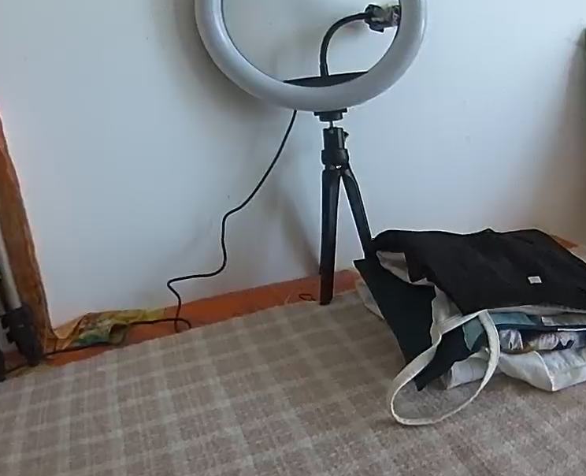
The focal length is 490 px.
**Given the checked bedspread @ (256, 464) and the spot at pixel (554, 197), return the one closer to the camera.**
It's the checked bedspread @ (256, 464).

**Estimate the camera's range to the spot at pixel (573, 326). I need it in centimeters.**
Around 41.2 cm.

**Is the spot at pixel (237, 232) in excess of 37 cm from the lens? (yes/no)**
yes

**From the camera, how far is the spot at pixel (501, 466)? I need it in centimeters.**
The spot at pixel (501, 466) sits about 29.8 cm away.

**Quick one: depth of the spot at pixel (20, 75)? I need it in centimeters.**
Roughly 45.7 cm.

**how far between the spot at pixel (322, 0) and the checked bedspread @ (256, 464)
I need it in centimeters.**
Close to 53.3 cm.

